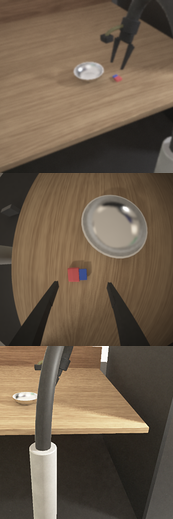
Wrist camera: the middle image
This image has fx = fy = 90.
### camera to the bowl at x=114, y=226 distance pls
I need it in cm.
16.7

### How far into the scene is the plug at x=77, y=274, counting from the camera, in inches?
6.6

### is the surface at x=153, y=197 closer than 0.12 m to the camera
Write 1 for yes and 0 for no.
0

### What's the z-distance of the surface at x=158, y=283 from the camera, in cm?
16.4

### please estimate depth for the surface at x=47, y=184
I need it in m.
0.182

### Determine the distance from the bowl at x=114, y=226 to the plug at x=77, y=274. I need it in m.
0.126

